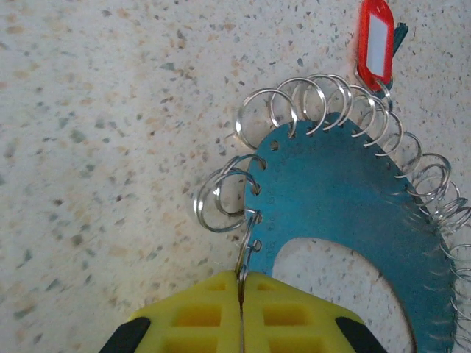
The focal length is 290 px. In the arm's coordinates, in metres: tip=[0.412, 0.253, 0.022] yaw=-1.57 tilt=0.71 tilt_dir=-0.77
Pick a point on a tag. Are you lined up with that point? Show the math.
Tag: pixel (377, 21)
Where the gripper would land if lowered straight down: (227, 278)
Gap right in the image ≈ 0.084 m
Gap up in the image ≈ 0.114 m
Image right, in the arm's axes = (cos(yaw), sin(yaw)) = (cos(-1.57), sin(-1.57)) = (0.001, -1.000)
Image up, in the arm's axes = (-sin(yaw), cos(yaw)) = (1.000, 0.001)
Move = gap right * image right + gap up * image up = 0.084 * (0.001, -1.000) + 0.114 * (1.000, 0.001) = (0.114, -0.084) m
Goal = tip + move = (0.412, 0.253) + (0.114, -0.084) = (0.526, 0.169) m
Distance to move = sqrt(0.114^2 + (-0.084)^2) = 0.142 m
Lined up (within 0.02 m)? 0.142 >= 0.02, so no
